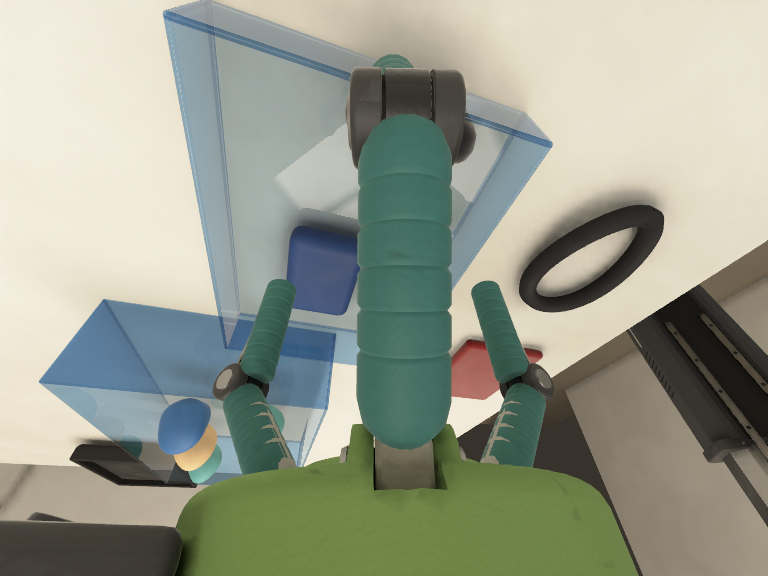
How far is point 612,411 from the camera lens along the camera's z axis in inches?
81.18

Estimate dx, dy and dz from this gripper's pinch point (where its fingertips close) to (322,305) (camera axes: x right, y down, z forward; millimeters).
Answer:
(-58, 36, 150)

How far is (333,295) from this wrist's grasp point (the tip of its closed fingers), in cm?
14.9

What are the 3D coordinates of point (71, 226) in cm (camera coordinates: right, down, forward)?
(-25.1, -4.9, 24.3)

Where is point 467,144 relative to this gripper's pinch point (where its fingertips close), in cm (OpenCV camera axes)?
(4.0, -5.1, 2.0)

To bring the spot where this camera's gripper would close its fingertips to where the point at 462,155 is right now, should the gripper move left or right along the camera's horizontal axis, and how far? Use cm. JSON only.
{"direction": "right", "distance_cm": 3.9}

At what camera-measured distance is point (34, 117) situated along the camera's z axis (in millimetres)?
184

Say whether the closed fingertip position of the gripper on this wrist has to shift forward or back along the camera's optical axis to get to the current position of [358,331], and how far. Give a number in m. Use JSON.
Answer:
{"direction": "back", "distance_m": 0.087}

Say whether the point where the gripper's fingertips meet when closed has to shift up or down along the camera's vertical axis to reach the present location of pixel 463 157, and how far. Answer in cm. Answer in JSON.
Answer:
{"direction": "up", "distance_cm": 4.7}

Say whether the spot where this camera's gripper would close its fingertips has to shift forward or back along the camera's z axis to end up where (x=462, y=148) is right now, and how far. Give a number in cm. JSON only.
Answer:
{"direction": "forward", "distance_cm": 2.1}

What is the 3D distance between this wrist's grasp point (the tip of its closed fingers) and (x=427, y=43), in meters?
0.115

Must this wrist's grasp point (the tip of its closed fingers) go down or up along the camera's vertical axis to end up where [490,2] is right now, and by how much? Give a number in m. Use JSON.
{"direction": "up", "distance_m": 0.119}

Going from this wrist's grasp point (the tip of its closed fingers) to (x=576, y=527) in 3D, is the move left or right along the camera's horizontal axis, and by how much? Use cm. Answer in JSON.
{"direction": "right", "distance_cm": 2.3}

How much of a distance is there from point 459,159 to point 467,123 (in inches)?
0.65

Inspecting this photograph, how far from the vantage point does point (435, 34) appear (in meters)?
0.157

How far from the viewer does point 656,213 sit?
22.0cm

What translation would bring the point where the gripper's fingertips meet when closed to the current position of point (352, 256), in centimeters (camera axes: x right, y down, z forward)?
(-2.5, -0.4, 10.6)

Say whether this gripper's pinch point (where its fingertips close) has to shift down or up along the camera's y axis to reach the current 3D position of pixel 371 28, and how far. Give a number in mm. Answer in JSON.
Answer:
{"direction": "up", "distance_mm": 112}
